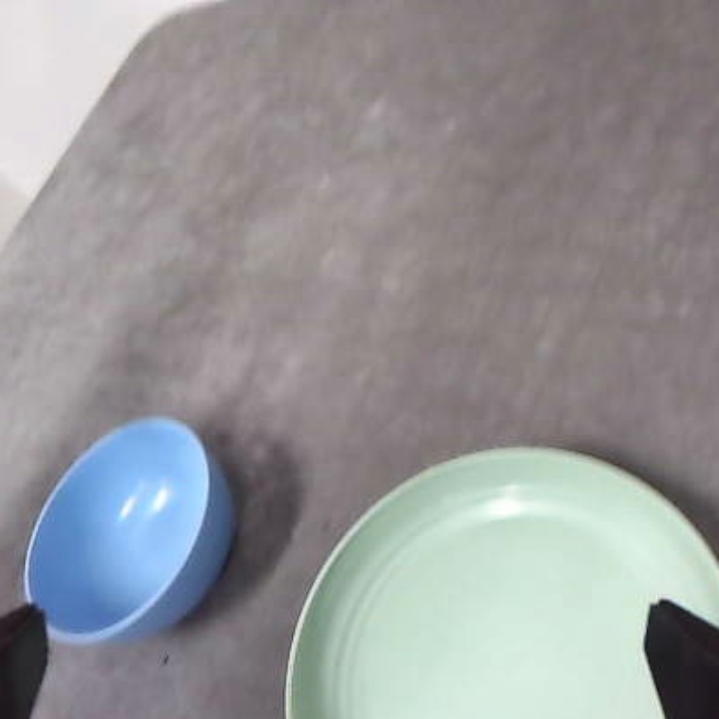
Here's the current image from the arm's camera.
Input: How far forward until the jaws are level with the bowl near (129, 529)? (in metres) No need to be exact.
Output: 0.36 metres.
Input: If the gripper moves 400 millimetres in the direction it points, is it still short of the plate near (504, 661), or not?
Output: Nope.
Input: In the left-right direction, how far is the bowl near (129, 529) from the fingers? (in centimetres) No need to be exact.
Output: 14 centimetres to the left.
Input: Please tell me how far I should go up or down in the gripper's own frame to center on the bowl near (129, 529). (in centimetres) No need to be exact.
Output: 17 centimetres down.
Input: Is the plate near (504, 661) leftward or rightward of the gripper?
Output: Right.
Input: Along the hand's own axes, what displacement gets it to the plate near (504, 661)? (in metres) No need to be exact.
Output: 0.07 metres to the right / 0.15 metres down / 0.20 metres forward.
